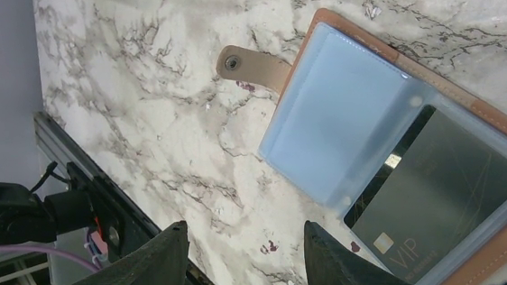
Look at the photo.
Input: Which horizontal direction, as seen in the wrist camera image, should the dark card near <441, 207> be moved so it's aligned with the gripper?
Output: left
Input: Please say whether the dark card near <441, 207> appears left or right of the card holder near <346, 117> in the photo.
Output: right
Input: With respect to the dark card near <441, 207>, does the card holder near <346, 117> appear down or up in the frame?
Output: up
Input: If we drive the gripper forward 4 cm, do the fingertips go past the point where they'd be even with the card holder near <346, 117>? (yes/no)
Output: no
